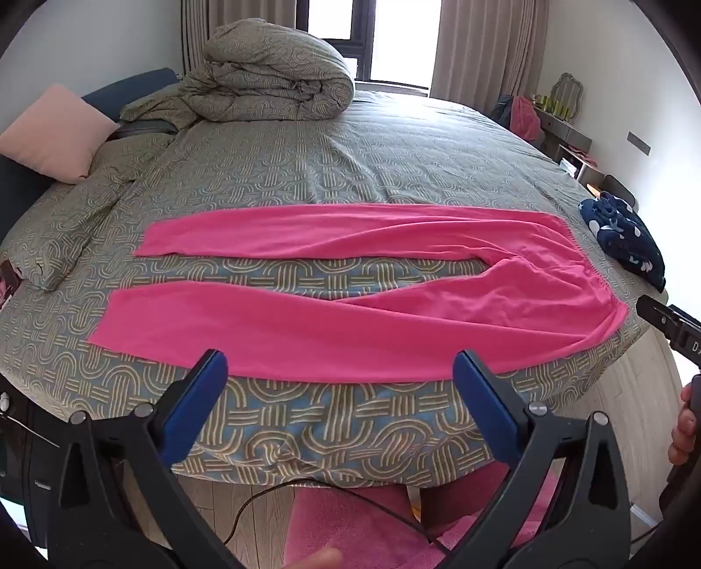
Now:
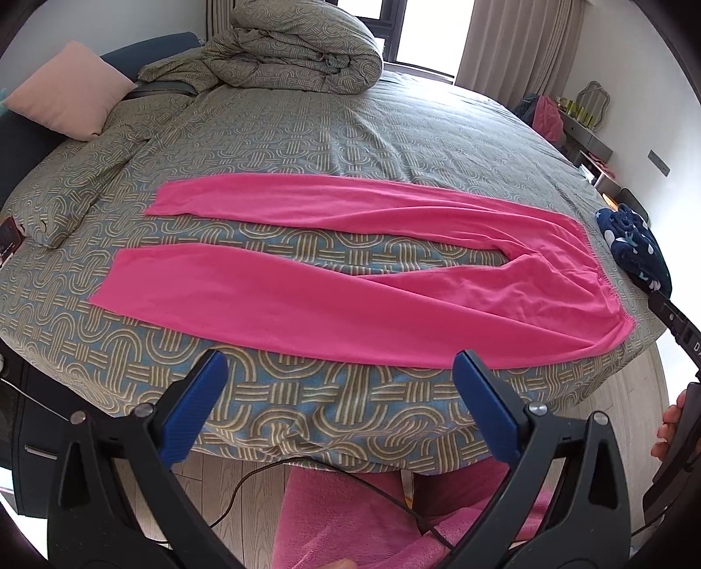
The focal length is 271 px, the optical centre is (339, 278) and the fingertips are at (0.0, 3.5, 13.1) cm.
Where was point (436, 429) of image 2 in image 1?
[427, 442]
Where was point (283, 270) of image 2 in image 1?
[266, 301]
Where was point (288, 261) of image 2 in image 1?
[270, 292]
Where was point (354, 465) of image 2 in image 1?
[353, 482]
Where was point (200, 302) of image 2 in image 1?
[191, 337]
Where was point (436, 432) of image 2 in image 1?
[429, 445]
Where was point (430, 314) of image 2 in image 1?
[408, 329]
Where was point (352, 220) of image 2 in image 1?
[331, 246]
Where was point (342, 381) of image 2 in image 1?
[327, 401]
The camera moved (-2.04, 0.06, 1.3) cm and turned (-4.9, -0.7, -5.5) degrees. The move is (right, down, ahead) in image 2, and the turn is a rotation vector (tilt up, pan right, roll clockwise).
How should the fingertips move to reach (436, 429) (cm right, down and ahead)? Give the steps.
Match in image 1: (427, 442)
Lens distortion: too large to triangulate
Depth by eye ≈ 20.7 cm
Right of the camera ≈ 8.8 cm
Down from the camera ≈ 13.8 cm
Offset = (right, down, depth) - fingertips = (8.8, 13.8, 20.7) - (0.0, 3.5, 13.1) = (8.8, 10.3, 7.6) cm
Between the fingers? no
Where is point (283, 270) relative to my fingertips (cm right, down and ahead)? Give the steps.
Match in image 1: (266, 301)
Lens distortion: too large to triangulate
Depth by eye ≈ 27.4 cm
Right of the camera = (x - centre x) · depth / focal length = (283 - 339) · 27.4 / 271 = -5.7 cm
Down from the camera = (y - centre y) · depth / focal length = (270 - 278) · 27.4 / 271 = -0.8 cm
Offset = (right, down, depth) - fingertips = (-5.7, -0.8, 27.4) - (0.0, 3.5, 13.1) = (-5.7, -4.3, 14.3) cm
Between the fingers? no
